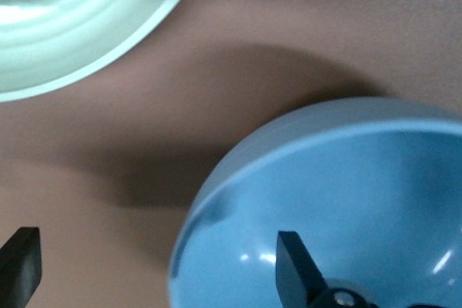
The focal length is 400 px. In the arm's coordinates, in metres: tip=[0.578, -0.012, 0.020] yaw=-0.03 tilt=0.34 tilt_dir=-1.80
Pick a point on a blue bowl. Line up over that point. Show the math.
Blue bowl: at (393, 188)
Going straight down, the gripper lands at: (166, 205)
Error right in the image: about 0.100 m
Error up in the image: about 0.017 m
Image right, in the arm's axes = (cos(yaw), sin(yaw)) = (cos(-0.03), sin(-0.03)) = (1.000, -0.030)
Image up, in the arm's axes = (-sin(yaw), cos(yaw)) = (0.030, 1.000)
Move = error right * image right + error up * image up = 0.100 * (1.000, -0.030) + 0.017 * (0.030, 1.000) = (0.101, 0.014) m
Goal = tip + move = (0.578, -0.012) + (0.101, 0.014) = (0.679, 0.002) m
Length of the move = sqrt(0.101^2 + 0.014^2) = 0.102 m
Lined up before the move (within 0.02 m)? 0.102 >= 0.02, so no
